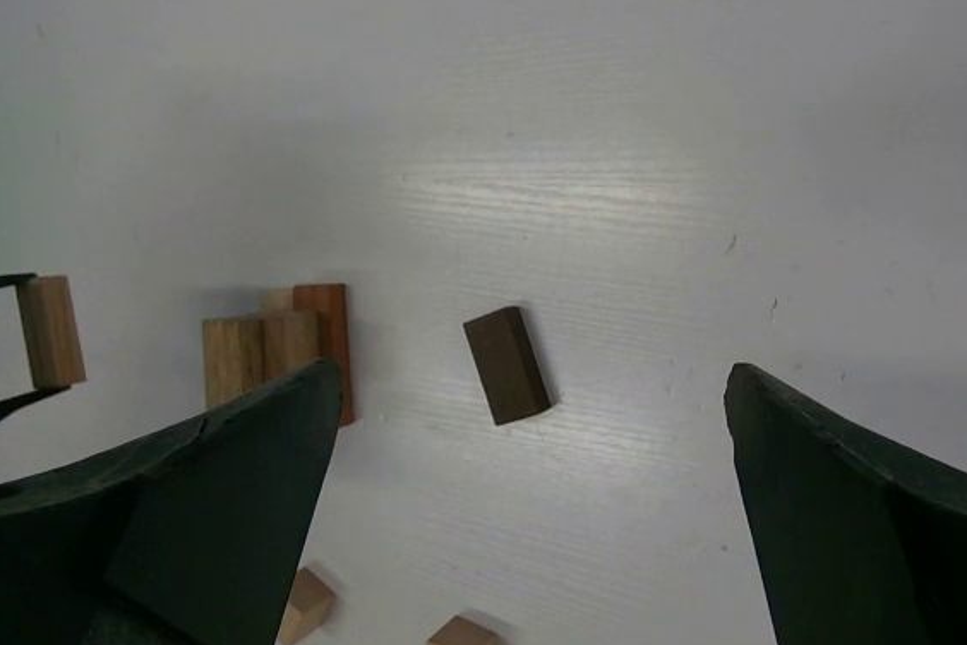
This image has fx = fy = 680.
Tell me the along-axis distance from the gripper's tips to the dark block @ (498,337). Tell me briefly.
That'd be 13 centimetres.
Identify whether the dark block @ (498,337) is left or right of the gripper in the image. Tell me briefly.
Pretty sure it's left.
